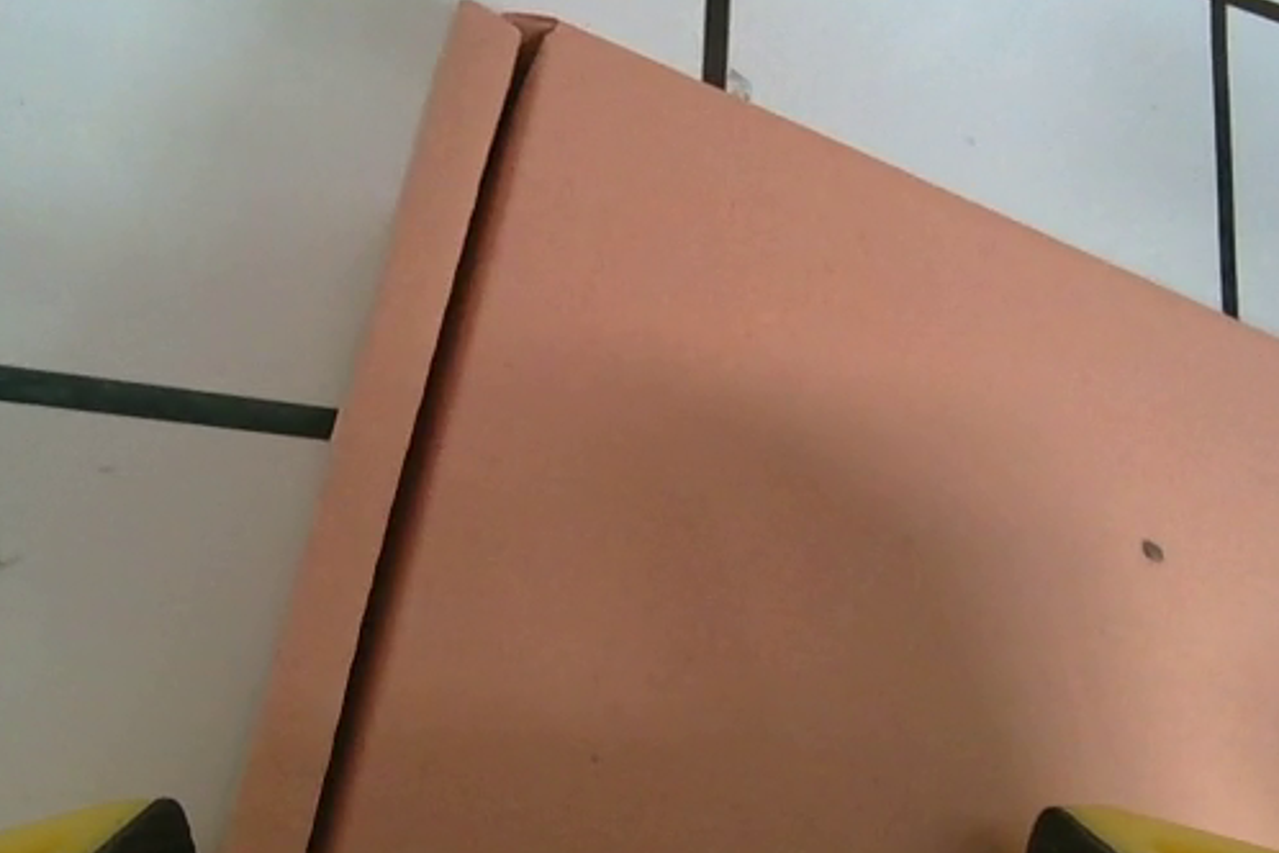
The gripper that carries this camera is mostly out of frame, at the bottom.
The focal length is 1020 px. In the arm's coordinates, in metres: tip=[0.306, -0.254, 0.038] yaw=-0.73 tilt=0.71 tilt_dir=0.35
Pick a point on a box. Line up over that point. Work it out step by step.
Box: at (792, 527)
Spot straight below the gripper: (611, 851)
Error right in the image ≈ 0.014 m
Error up in the image ≈ 0.030 m
Image right, in the arm's axes = (cos(yaw), sin(yaw)) = (cos(-0.73), sin(-0.73)) = (0.745, -0.667)
Image up, in the arm's axes = (-sin(yaw), cos(yaw)) = (0.667, 0.745)
Move = error right × image right + error up × image up = 0.014 × (0.745, -0.667) + 0.030 × (0.667, 0.745) = (0.030, 0.013) m
Target = tip + move = (0.306, -0.254) + (0.030, 0.013) = (0.336, -0.241) m
Distance to move = √(0.030² + 0.013²) = 0.033 m
Lined up before the move (within 0.02 m)? 0.033 ≥ 0.02, so no
